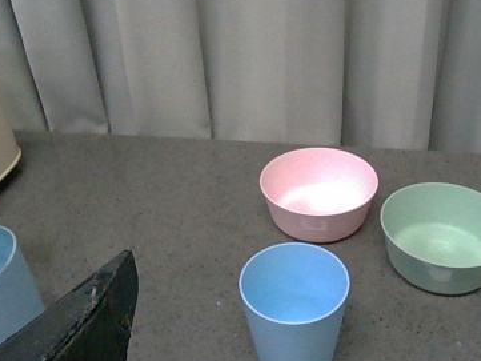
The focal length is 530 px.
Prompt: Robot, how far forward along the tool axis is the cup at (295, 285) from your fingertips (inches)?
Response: Around 8.9 in.

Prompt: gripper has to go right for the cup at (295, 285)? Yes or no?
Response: No.

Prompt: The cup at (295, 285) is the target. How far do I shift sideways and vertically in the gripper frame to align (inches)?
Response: Left: 0.5 in and down: 9.1 in.

